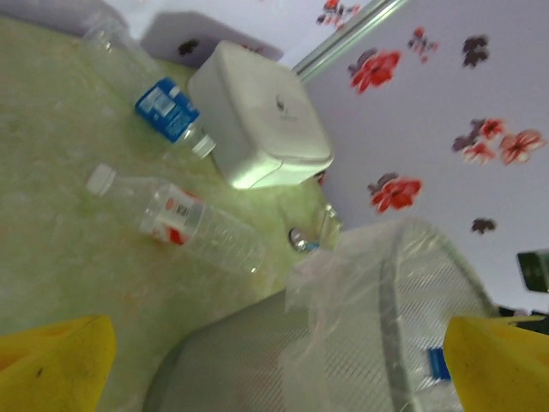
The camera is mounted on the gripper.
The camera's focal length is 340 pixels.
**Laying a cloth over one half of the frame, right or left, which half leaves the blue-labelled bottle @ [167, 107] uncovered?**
right

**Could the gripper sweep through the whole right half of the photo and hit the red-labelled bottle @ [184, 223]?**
no

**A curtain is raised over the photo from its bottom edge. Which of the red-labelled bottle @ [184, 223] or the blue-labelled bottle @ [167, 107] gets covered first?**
the red-labelled bottle

